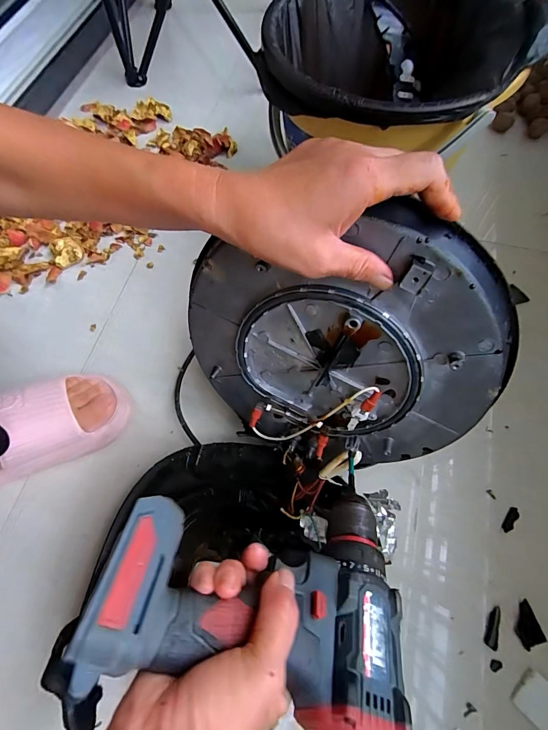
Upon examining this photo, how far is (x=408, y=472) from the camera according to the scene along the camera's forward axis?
18.74 inches

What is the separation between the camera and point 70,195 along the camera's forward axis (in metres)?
0.231

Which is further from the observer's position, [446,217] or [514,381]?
[514,381]

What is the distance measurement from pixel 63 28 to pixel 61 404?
103.8 centimetres

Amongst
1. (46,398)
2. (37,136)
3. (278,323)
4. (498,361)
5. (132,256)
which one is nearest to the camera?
(37,136)

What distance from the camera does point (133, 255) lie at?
62.6 cm

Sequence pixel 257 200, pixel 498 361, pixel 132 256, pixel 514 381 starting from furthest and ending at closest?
pixel 132 256
pixel 514 381
pixel 498 361
pixel 257 200

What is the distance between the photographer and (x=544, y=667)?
15.15 inches

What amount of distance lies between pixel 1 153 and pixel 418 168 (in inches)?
9.76

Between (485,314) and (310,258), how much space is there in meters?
0.123

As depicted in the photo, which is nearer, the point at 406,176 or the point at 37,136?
the point at 406,176

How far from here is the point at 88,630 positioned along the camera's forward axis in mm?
156

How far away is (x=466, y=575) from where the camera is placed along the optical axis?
1.404ft

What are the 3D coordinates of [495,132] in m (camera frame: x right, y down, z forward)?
(0.430, -0.452, 0.704)

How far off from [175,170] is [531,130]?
0.834m

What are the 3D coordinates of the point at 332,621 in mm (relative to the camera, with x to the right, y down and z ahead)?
(35, 155, 219)

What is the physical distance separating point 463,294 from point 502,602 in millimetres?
388

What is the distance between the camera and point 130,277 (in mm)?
611

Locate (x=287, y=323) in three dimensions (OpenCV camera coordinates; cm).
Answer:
(1.1, -3.4, 29.6)

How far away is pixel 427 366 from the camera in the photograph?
27.6 cm

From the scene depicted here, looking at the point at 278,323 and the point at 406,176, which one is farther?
the point at 278,323

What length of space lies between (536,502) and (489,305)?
352mm

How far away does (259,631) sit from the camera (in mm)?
185
